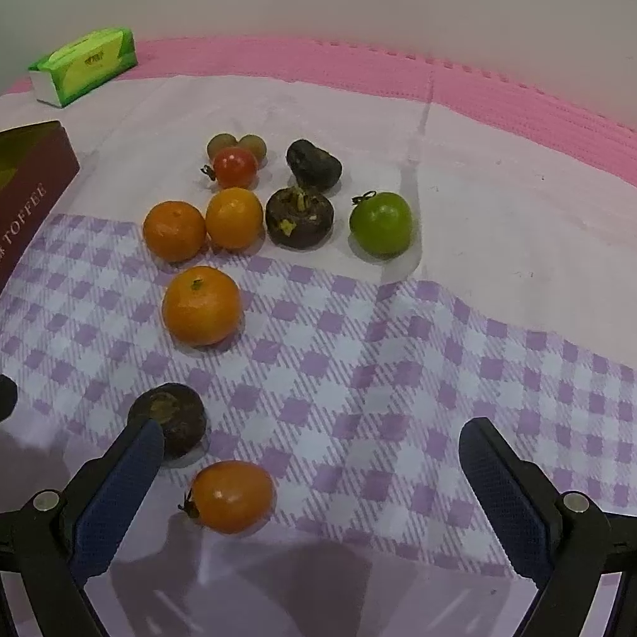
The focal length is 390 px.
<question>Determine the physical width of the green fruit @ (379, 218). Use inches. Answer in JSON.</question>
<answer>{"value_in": 1.4}</answer>
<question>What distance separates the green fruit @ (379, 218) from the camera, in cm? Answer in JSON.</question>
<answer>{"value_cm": 21.2}</answer>
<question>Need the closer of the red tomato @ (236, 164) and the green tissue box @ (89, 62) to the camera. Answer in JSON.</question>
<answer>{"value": "red tomato"}</answer>
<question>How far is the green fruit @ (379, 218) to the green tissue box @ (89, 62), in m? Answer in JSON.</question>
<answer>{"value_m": 0.449}</answer>
